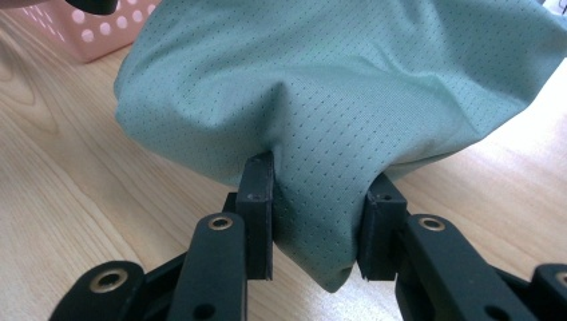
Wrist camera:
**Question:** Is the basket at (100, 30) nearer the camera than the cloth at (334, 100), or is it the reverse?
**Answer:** cloth

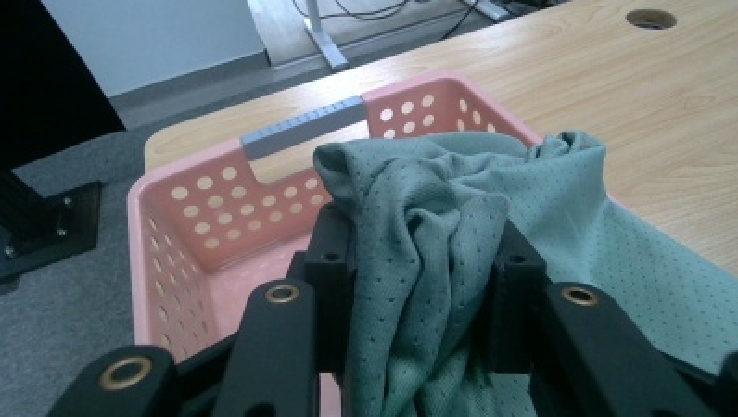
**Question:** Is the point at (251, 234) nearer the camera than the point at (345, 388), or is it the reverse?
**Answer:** point at (345, 388)

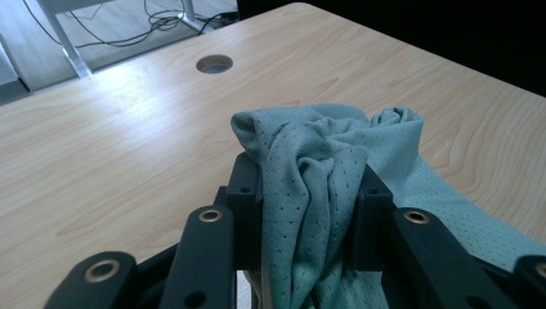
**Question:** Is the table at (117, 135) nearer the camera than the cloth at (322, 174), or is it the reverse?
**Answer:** cloth

